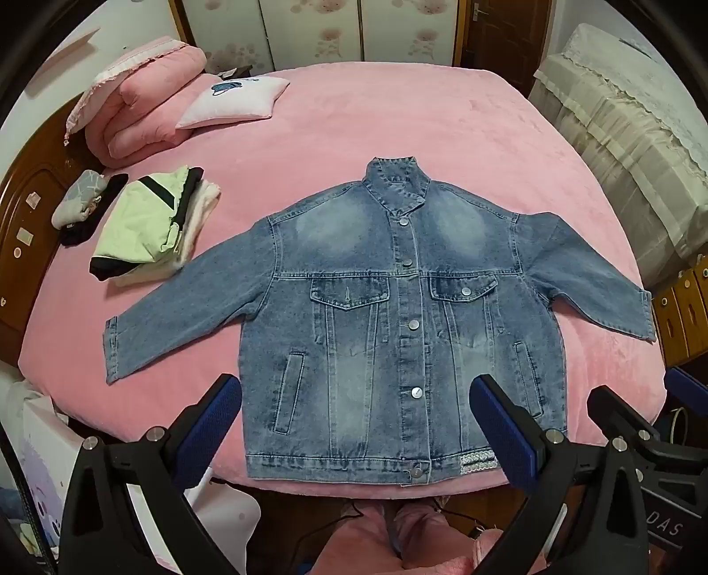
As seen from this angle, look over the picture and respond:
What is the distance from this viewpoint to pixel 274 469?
1.201ft

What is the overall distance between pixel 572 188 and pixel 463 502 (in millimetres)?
1065

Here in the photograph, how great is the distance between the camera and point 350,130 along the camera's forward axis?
27.81 inches

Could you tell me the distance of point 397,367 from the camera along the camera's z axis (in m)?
0.43

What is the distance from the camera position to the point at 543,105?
3.991ft

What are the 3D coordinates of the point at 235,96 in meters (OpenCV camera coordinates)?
(-0.451, -0.795, 0.773)

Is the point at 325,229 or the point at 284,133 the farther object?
the point at 284,133

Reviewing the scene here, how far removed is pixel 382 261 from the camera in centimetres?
50.6

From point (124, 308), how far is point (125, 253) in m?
0.13

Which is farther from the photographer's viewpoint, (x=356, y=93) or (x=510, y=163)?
(x=356, y=93)

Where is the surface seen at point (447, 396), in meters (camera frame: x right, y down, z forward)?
(0.154, 0.155, 0.404)

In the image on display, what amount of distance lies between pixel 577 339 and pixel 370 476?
46.4 centimetres

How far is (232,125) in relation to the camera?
823 millimetres

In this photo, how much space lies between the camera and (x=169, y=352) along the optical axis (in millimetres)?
443

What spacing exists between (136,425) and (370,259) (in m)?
0.57

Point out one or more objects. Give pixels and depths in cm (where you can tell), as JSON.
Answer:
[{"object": "folded pink quilt", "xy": [146, 106]}, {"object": "small pillow", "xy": [235, 102], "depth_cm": 77.3}, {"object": "pink bed", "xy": [398, 115], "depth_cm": 73.2}, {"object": "denim jacket", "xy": [390, 310], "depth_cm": 47.1}]

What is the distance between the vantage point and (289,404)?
412 millimetres

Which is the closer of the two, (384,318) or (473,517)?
(384,318)
